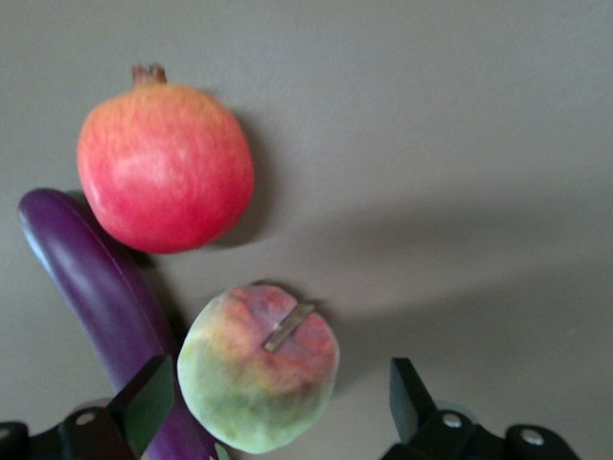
<question>Reading the image line by line, starting at the top like a page of text, which of the purple eggplant near (92, 270) or the fruit near (165, 165) comes earlier?</question>
<answer>the fruit</answer>
<question>Trimming the picture strip by strip from its top, does the fruit near (165, 165) survive longer than the purple eggplant near (92, 270)?</question>
<answer>no</answer>
